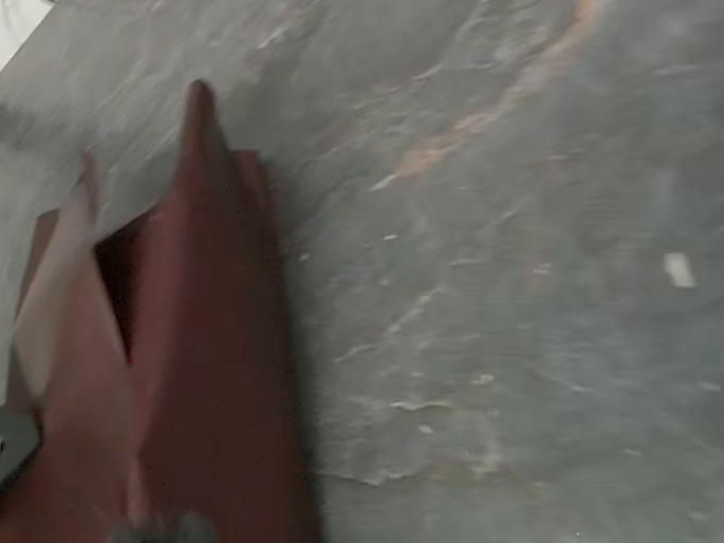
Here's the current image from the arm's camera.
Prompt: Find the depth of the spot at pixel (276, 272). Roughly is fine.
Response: 32 cm

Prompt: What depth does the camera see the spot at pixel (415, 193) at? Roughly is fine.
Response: 28 cm

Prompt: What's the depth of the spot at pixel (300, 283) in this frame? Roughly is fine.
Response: 32 cm

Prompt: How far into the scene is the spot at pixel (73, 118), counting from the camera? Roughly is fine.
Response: 55 cm

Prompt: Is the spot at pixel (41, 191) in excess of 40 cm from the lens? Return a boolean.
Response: true

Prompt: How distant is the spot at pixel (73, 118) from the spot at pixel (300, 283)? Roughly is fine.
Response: 33 cm

